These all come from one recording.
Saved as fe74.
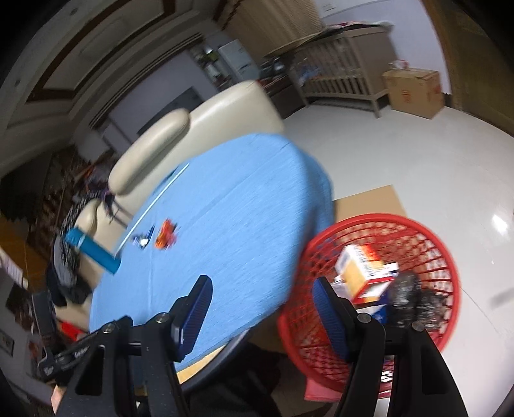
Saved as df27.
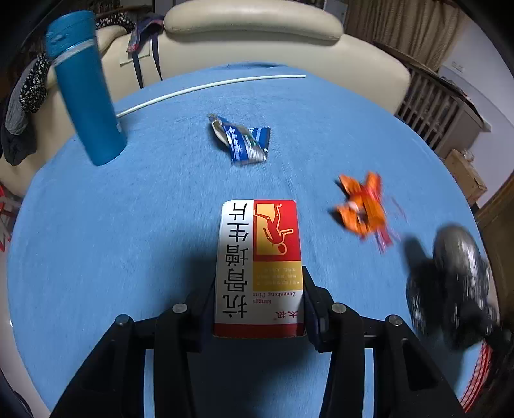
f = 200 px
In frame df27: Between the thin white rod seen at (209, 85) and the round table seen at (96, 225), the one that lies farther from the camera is the thin white rod.
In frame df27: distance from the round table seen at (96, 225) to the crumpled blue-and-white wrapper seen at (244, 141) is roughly 0.18 m
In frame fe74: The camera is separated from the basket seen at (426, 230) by 0.19 m.
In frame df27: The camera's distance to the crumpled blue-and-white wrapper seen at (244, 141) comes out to 0.19 m.
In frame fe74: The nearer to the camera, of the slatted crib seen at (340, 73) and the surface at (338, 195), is the surface at (338, 195).
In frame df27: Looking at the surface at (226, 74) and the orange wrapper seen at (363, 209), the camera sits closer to the orange wrapper seen at (363, 209).
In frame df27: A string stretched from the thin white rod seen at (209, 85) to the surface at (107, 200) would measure 0.31 m.
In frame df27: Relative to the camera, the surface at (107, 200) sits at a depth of 0.17 m.
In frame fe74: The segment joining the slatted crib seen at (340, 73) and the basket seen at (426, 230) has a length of 1.87 m.
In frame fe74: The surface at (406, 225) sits 0.22 m from the camera.
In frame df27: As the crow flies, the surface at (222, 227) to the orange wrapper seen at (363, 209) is 0.13 m.
